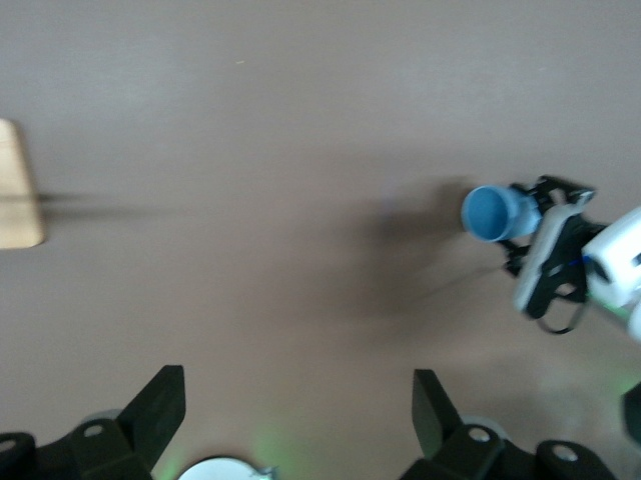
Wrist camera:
In camera coordinates, the surface at (555, 106) has a depth of 59 centimeters.
In camera coordinates, the surface at (503, 287) has a depth of 67 centimeters.
In camera coordinates, the surface at (149, 165) has a depth of 51 centimeters.
In camera coordinates, the surface at (56, 357) has a depth of 56 centimeters.
In camera coordinates, the surface at (293, 221) has a depth of 57 centimeters.
In camera coordinates, the surface at (256, 433) has a depth of 67 centimeters.
The surface at (243, 333) has a depth from the camera of 61 centimeters.
